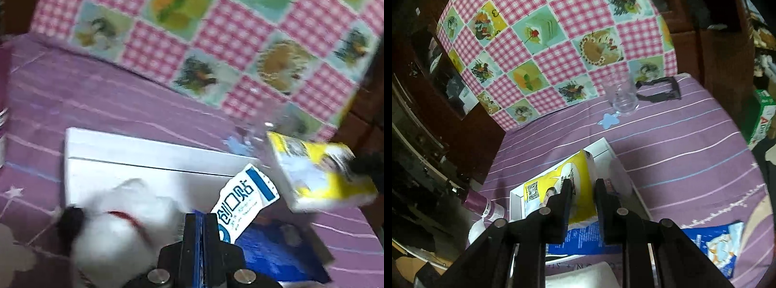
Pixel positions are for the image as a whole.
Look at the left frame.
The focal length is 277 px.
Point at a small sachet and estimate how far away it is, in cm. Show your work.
Position in the image: (242, 203)
Endpoints: (223, 187), (254, 218)
Span in pixels = √((254 − 223)² + (218 − 187)²) = 44 px
Actual span ≈ 2.3 cm
Distance from the camera = focal length × actual span / span in pixels = 277 × 2.3 / 44 = 14.5 cm
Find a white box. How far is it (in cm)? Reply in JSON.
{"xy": [120, 158], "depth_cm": 30.7}
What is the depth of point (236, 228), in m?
0.134
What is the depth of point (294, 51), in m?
0.512
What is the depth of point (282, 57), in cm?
52.5
